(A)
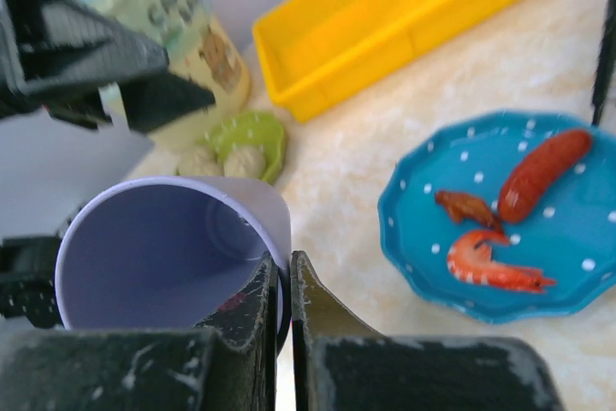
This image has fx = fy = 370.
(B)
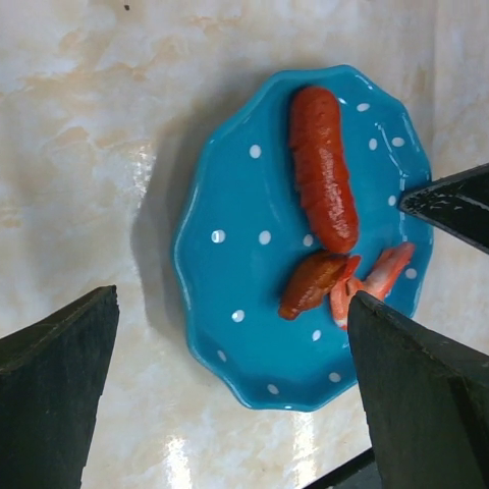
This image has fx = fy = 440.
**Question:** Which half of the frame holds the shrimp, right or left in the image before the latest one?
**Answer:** right

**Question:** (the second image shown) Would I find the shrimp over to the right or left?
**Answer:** right

